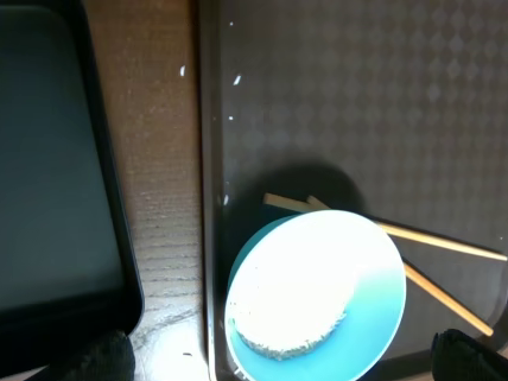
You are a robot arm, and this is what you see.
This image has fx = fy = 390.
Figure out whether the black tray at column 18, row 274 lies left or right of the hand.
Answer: The answer is left.
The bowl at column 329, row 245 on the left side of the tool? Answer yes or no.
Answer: No
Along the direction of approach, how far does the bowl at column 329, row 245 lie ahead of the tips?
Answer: It's 6.4 inches.
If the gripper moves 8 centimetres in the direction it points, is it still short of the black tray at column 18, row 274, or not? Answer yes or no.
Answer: Yes
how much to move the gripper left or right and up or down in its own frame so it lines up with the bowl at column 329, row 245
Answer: Move 1.3 inches right and 2.6 inches down.
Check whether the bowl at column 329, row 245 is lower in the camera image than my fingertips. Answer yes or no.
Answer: No.
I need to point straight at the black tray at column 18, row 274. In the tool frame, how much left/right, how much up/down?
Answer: You'd move 5.8 inches left and 2.1 inches down.
